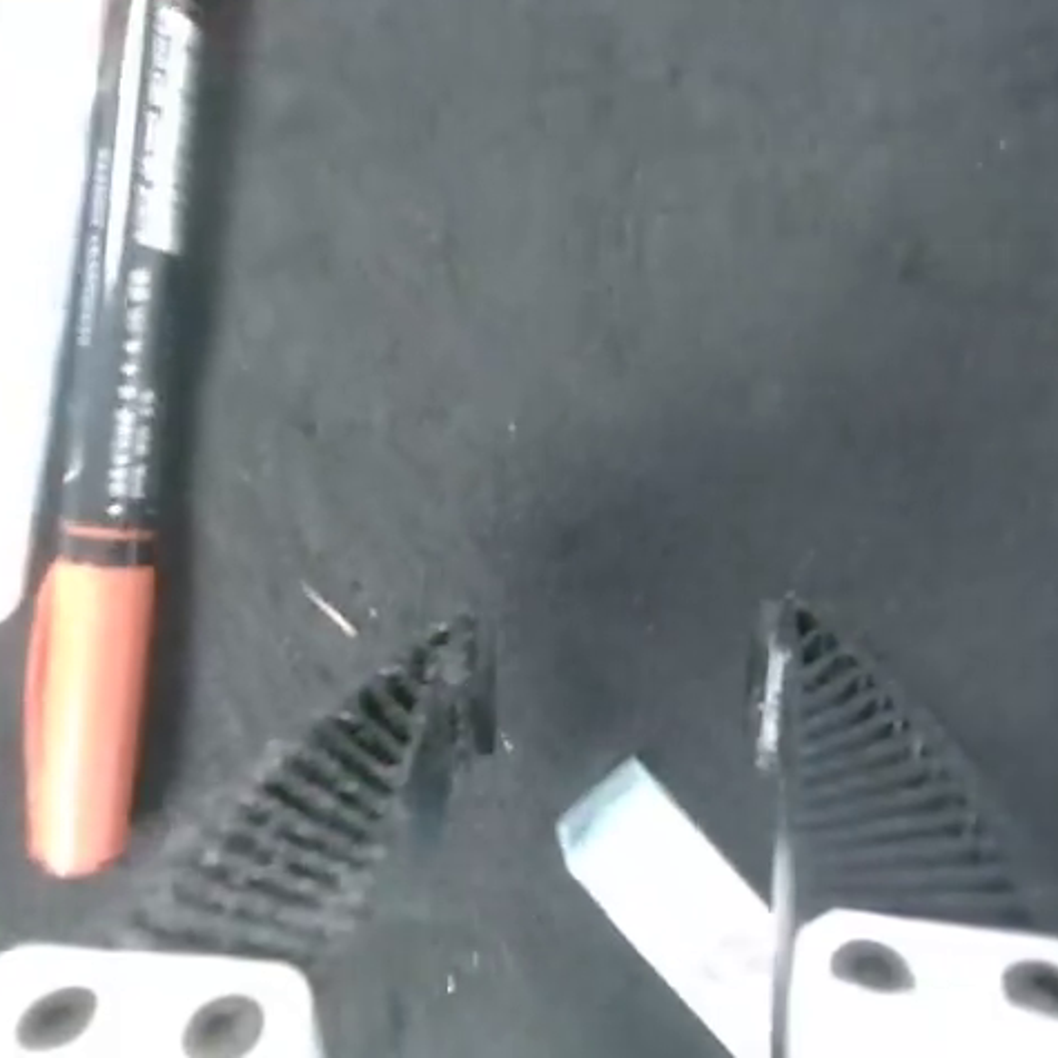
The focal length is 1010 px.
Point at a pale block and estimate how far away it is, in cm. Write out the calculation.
Location: (647, 869)
Endpoints: (642, 955), (735, 873)
Size in pixels = √((735 − 642)² + (955 − 873)²) = 124 px
Real size ≈ 1.8 cm
Distance = focal length × real size ÷ size in pixels = 1010 × 1.8 ÷ 124 = 14.7 cm
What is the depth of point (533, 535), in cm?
14.3
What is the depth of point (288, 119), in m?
0.14
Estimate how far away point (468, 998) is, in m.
0.15
